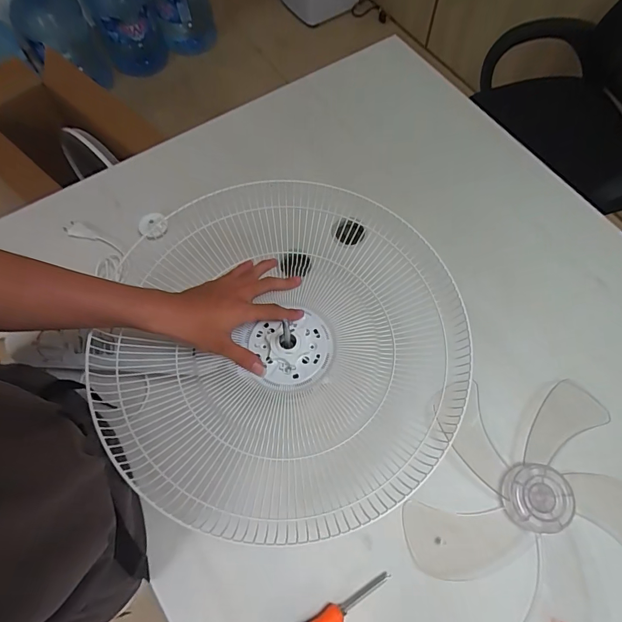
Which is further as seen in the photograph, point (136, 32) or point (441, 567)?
point (136, 32)

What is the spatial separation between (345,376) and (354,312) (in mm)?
92

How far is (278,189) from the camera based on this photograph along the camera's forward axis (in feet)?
1.838

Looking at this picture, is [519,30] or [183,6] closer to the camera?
[519,30]

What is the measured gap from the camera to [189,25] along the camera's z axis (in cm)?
173.3

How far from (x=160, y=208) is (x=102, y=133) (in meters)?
0.633

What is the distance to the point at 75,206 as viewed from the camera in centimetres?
78.4

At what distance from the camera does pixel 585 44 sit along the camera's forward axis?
3.721 ft

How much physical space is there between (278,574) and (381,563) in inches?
5.64

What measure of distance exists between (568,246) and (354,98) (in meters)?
0.554

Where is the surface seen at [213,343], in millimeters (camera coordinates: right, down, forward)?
(-113, 39, 477)

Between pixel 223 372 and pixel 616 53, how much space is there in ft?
4.586

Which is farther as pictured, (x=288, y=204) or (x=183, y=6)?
(x=183, y=6)

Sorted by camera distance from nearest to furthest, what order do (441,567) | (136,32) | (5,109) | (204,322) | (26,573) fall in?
(26,573), (204,322), (441,567), (5,109), (136,32)

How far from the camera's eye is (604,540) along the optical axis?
53.7 cm

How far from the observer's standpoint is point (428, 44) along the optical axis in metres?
2.052

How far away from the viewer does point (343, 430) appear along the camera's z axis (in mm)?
480

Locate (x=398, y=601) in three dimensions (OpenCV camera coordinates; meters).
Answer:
(0.118, 0.392, 0.527)

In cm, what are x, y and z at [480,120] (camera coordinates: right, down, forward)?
(40.3, -45.0, 95.1)

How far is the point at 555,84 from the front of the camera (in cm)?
126.7

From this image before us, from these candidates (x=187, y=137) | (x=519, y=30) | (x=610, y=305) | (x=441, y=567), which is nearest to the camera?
(x=441, y=567)

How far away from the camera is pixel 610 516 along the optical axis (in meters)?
0.551

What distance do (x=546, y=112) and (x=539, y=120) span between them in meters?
0.032
